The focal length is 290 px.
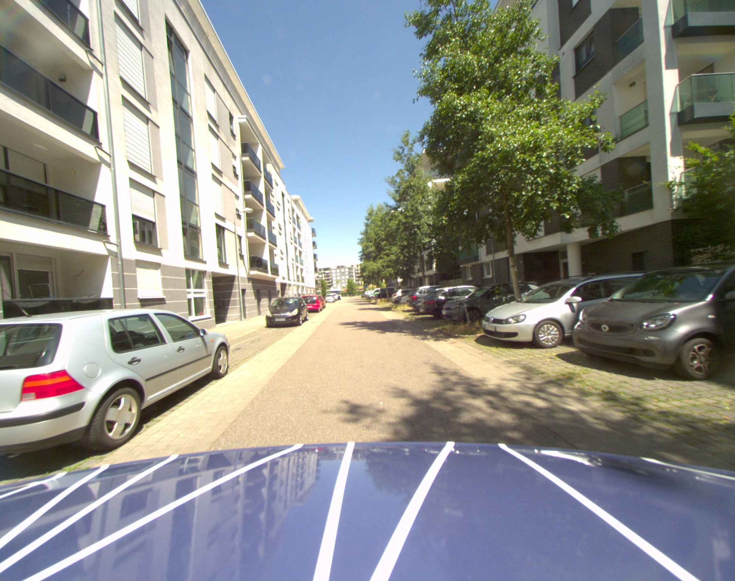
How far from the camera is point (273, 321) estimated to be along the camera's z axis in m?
13.6

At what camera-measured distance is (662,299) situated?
5.84 metres

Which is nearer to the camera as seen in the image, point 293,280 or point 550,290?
point 550,290

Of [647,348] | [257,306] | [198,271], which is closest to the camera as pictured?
[647,348]

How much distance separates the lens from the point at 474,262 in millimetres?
25587

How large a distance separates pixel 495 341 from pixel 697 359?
3394 mm

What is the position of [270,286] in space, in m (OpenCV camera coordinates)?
(-9.01, -0.33, 26.73)

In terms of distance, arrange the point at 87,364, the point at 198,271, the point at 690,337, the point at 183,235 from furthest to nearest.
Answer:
the point at 198,271 → the point at 183,235 → the point at 690,337 → the point at 87,364

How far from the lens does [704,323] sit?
166 inches

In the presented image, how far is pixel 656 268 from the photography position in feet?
36.0

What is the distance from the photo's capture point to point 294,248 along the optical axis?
4070 cm

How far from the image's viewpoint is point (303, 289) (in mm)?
44525

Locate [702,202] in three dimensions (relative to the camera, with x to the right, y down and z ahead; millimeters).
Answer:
(9989, -2619, 9456)

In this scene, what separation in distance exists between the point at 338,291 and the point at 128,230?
57.7 meters

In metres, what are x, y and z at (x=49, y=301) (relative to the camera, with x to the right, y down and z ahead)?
(-9.50, 0.31, 8.23)

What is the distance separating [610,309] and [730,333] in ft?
4.85

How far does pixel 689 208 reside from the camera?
9932 mm

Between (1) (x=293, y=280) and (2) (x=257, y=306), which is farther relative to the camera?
(1) (x=293, y=280)

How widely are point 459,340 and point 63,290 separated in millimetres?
11996

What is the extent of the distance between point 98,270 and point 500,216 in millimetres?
13438

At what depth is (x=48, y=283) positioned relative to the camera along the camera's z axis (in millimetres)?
8273

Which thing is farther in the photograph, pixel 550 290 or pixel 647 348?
pixel 550 290

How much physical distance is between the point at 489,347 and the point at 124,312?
11130 mm
